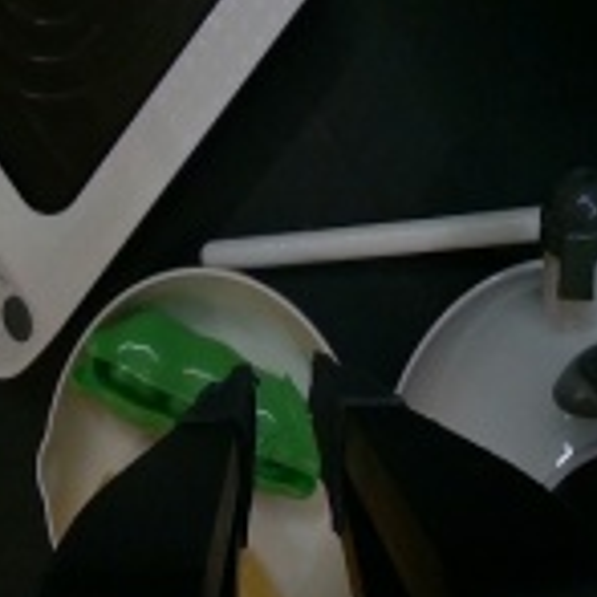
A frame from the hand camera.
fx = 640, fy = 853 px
Operator: distance camera the thin white rod seen at (x=400, y=233)
Answer in centimeters. Return JSON.
Robot: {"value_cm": 23.3}
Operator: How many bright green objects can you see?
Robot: There is one bright green object.
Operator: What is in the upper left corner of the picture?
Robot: A dark panel with a light frame
Operator: What's the distance to the spot at (x=294, y=201) from the camera position, in centimeters? Return JSON.
Robot: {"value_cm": 24.7}
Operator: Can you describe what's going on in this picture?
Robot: A dark two-fingered gripper is reaching over a pale dish that holds a shiny green object. Around it on a black surface are a white rod, another pale round dish and part of a light-framed item with a dark panel. The lighting is quite dim.
Operator: Can you measure the thin white rod seen at (x=400, y=233) to the spot at (x=566, y=127), in centimeters? Return JSON.
Robot: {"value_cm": 6.7}
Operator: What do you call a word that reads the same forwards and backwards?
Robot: A palindrome
